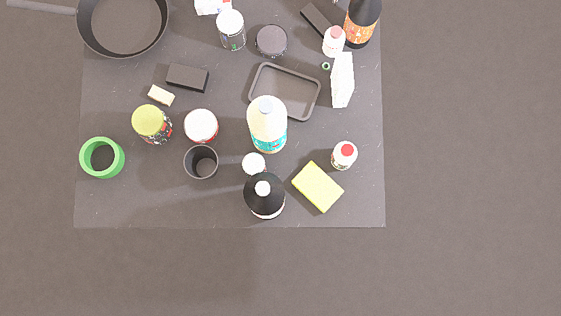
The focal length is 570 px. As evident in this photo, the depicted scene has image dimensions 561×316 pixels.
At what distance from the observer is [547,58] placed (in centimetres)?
235.1

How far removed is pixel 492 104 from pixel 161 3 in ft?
4.775

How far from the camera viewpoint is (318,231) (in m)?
2.236

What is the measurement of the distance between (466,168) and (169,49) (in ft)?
4.396

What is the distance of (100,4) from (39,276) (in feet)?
3.952

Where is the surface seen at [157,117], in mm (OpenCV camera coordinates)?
(-291, -96, 1346)

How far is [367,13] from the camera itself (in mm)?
1293

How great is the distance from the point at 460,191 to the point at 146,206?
134.6cm

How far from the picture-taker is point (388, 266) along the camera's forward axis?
221.2 cm

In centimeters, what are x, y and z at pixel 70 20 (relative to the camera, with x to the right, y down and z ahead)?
(-88.0, -57.7, 238.9)

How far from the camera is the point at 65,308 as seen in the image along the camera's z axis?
219.2cm

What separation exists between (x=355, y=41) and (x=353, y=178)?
1.144 feet

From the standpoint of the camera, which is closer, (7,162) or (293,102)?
(293,102)

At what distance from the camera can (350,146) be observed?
131.9cm

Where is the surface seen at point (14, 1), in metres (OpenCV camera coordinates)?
(-0.671, -0.396, 1.444)

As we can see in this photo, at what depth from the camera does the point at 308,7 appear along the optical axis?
1.491 m

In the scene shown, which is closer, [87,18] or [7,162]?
[87,18]

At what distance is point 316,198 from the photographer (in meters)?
1.394

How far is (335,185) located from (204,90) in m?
0.416

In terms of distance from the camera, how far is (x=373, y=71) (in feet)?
4.866
